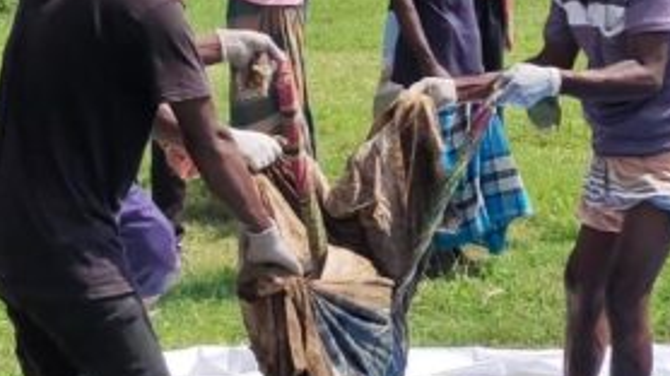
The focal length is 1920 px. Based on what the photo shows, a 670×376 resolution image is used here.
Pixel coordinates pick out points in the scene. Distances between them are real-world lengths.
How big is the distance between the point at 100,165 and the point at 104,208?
0.11 meters

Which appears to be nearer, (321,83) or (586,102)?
(586,102)

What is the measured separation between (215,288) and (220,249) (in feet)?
2.69

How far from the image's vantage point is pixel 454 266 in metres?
8.36

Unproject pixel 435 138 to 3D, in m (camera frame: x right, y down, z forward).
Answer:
(0.29, -0.15, 5.67)

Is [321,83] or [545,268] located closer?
[545,268]

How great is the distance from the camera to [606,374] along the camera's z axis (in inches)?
263

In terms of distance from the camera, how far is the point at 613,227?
5.67 m

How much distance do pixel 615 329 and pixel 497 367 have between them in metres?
1.31

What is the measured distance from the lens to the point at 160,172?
8.73 metres

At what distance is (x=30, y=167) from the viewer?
444 centimetres

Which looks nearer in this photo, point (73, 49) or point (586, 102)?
point (73, 49)

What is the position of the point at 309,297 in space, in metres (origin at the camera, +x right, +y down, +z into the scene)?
(-0.07, 0.29, 5.08)

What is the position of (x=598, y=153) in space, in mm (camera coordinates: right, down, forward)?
(777, -103, 5672)

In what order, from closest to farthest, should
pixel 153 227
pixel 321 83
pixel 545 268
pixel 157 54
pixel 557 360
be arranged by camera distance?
pixel 157 54 < pixel 153 227 < pixel 557 360 < pixel 545 268 < pixel 321 83

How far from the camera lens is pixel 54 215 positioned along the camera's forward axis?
4.42 metres

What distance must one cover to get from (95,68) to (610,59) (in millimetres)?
1817

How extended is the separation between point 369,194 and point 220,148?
1147 mm

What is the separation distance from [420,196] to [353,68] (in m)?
8.89

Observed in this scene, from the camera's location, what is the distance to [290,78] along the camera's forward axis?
215 inches

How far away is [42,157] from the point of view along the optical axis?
4.42m

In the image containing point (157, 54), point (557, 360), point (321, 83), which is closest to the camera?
point (157, 54)

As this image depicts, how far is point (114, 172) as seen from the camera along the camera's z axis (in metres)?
4.48
